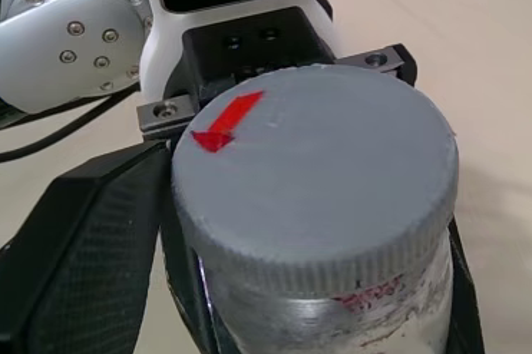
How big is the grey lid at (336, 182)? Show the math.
Physical size ≈ 4.4 cm
Edges: (174, 182), (456, 182)
Size in pixels = 456 - 174 = 282 px
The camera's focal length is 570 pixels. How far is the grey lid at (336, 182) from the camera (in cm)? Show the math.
Depth = focal length · physical size / size in pixels = 570 · 4.4 / 282 = 8.9 cm
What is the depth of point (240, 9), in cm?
15.4
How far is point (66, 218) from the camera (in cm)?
6.9
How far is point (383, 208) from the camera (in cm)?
8.1
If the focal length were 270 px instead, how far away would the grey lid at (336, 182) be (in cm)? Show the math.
Depth = focal length · physical size / size in pixels = 270 · 4.4 / 282 = 4.2 cm
